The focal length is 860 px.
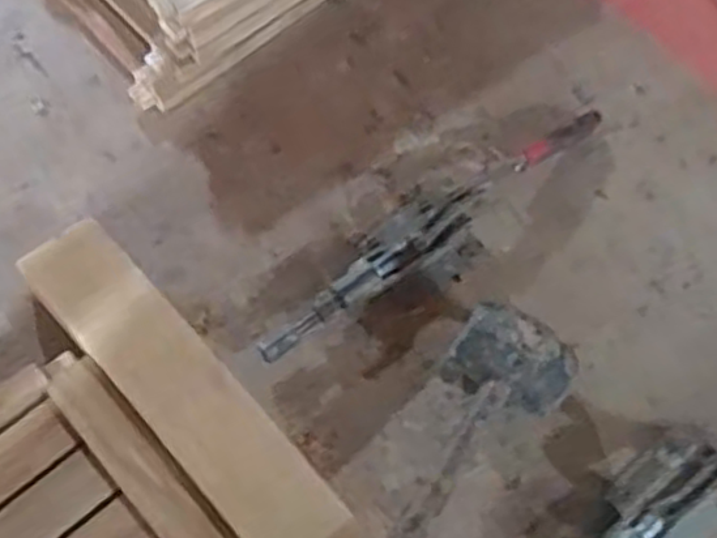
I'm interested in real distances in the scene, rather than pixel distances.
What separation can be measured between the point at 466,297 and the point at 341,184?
158mm

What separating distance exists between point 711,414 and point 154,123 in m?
0.568

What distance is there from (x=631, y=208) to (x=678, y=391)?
0.180 m

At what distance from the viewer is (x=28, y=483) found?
2.181ft

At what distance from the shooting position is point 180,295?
778 millimetres

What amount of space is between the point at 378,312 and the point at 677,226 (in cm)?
29.4

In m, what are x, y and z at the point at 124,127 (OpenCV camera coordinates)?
(-0.228, -0.137, 0.832)

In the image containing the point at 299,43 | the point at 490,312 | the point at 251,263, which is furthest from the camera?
the point at 299,43

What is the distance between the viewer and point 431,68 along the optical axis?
2.921 ft

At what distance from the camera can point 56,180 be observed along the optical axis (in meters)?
0.807

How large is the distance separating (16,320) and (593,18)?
64.6cm

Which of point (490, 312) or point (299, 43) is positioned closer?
point (490, 312)

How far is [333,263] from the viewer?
78.6 centimetres

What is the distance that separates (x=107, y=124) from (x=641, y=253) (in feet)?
1.699

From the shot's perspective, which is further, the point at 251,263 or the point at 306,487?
the point at 251,263

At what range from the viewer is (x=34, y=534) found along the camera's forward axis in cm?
64.6

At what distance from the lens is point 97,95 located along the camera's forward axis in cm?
84.1

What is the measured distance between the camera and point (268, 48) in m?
0.880

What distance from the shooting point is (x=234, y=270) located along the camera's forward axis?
31.04 inches

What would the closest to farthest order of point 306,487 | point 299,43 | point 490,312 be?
1. point 306,487
2. point 490,312
3. point 299,43

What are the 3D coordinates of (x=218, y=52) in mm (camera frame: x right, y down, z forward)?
(-135, -204, 831)

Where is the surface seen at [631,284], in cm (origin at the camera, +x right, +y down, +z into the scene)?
(24.4, 1.6, 81.8)
